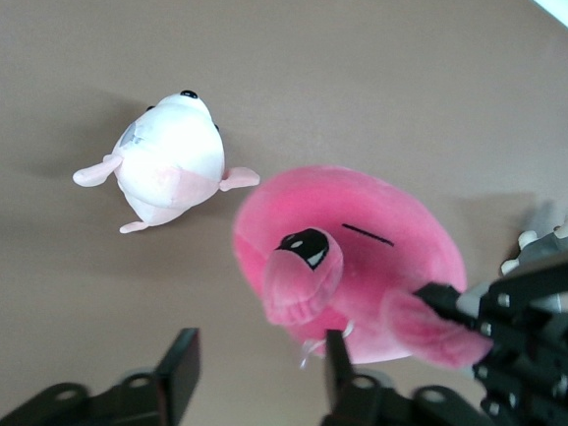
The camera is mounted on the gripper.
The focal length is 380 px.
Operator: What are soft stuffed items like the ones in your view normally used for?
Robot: They are normally used for playing with or cuddling.
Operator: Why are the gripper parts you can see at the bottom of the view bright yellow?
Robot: They aren't yellow; the gripper parts at the bottom are black.
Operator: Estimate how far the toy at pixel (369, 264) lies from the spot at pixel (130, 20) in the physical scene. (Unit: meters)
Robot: 0.390 m
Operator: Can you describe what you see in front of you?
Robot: Two soft plush toys, one white with pale pink limbs and one bright pink and round, lie on a plain beige-grey surface. Part of a grey and white object shows at the right edge. Black gripper parts reach in from the bottom and the right.
